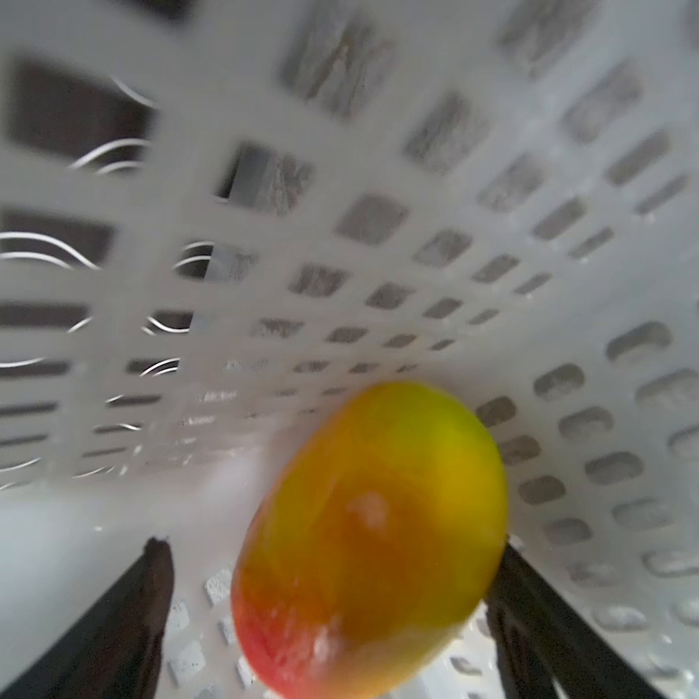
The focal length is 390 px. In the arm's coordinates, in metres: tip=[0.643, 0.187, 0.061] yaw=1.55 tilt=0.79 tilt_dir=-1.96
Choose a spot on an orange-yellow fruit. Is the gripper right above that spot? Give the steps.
Orange-yellow fruit: at (377, 535)
Going straight down, the gripper lands at: (324, 561)
Error right in the image ≈ 0.022 m
Error up in the image ≈ 0.023 m
Image right, in the arm's axes = (cos(yaw), sin(yaw)) = (cos(1.55), sin(1.55)) = (0.021, 1.000)
Image up, in the arm's axes = (-sin(yaw), cos(yaw)) = (-1.000, 0.021)
Move = error right · image right + error up · image up = 0.022 · (0.021, 1.000) + 0.023 · (-1.000, 0.021) = (-0.023, 0.022) m
Target = tip + move = (0.643, 0.187) + (-0.023, 0.022) = (0.620, 0.209) m
Distance to move = √((-0.023)² + 0.022²) = 0.032 m
Lined up (within 0.02 m)? 0.032 ≥ 0.02, so no
